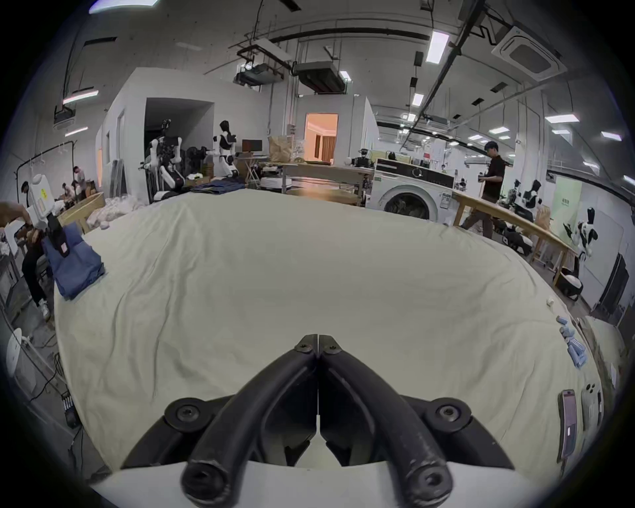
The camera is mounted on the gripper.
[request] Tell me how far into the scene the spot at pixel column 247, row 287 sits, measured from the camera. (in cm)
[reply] Looks like 31.0 centimetres.
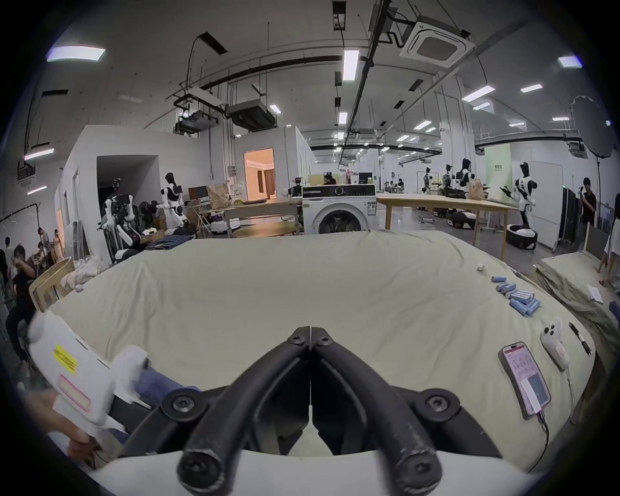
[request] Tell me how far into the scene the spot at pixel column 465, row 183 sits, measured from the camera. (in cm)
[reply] Looks like 286.8 centimetres.
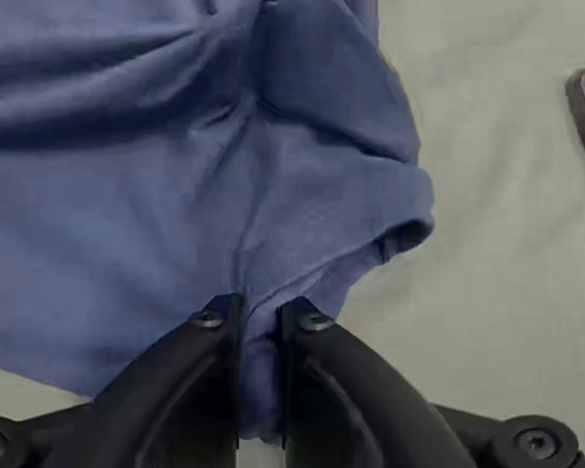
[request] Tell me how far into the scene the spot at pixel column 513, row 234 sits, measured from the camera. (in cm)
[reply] Looks like 14.6 centimetres.
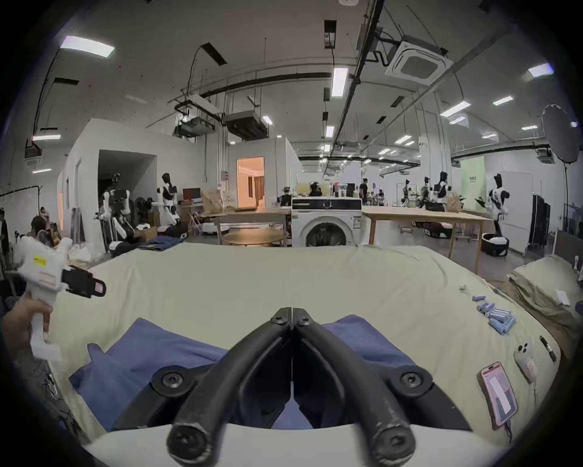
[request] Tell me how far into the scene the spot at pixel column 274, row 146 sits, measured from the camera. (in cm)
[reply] Looks like 596.7 centimetres.
